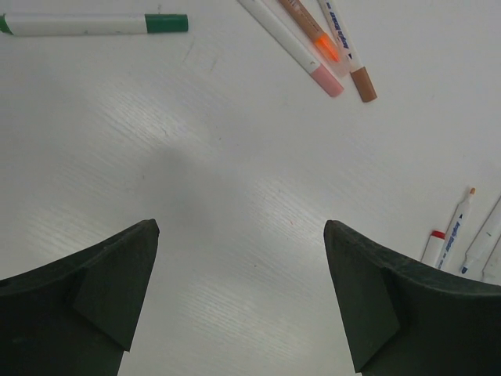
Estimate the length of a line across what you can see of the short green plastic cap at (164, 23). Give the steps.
Real size ≈ 3.0 cm
Endpoints: (146, 23), (188, 23)
Size in pixels = 188 - 146 = 42 px
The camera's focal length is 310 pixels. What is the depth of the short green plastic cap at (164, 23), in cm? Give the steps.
Distance = focal length · real size / size in pixels = 310 · 3.0 / 42 = 22.1 cm
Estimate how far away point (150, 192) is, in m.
0.239
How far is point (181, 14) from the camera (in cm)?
22.7
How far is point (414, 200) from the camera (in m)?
0.306
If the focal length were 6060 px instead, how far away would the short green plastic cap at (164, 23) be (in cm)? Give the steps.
Distance = focal length · real size / size in pixels = 6060 · 3.0 / 42 = 432.9 cm
